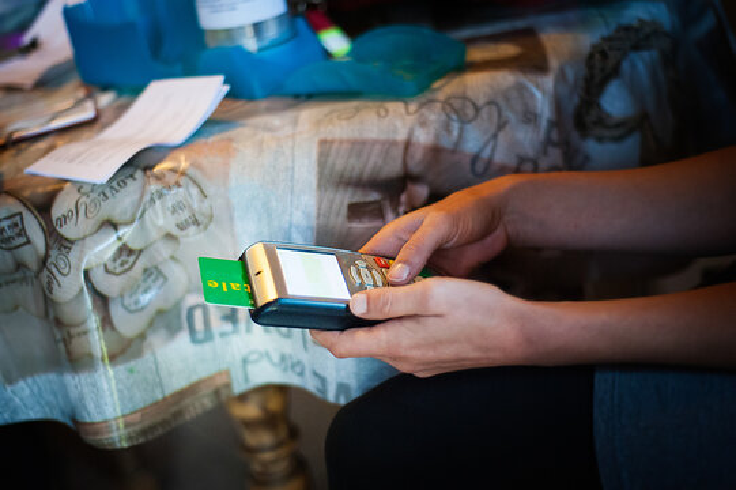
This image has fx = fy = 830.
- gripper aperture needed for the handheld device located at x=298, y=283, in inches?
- 2.6 inches.
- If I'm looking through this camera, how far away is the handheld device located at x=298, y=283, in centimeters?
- 66.3 centimeters.
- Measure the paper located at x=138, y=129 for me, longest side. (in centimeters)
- 22.0 centimeters.
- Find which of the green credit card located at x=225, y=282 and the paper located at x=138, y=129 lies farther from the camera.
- The paper.
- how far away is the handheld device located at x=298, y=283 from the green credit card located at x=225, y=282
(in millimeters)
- 58 millimeters.
